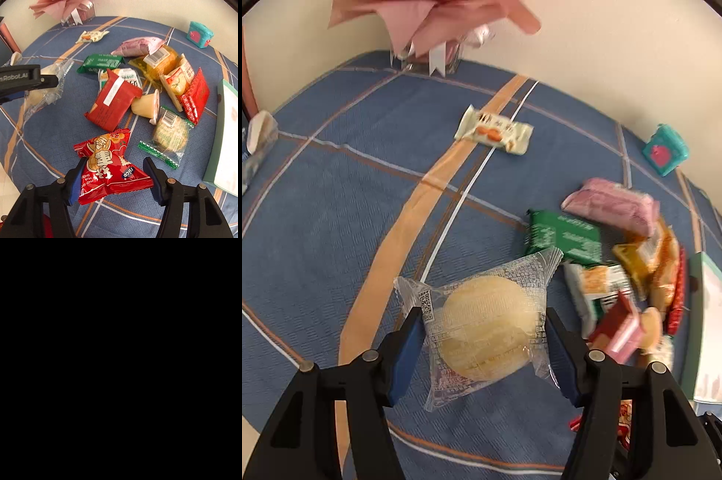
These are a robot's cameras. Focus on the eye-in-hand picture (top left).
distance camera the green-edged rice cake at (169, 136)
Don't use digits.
Fourteen centimetres.

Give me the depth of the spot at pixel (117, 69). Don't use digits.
Eighteen centimetres.

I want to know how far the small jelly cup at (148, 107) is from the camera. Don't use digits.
Fourteen centimetres.

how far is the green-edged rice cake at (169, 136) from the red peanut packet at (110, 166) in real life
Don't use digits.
Nine centimetres.

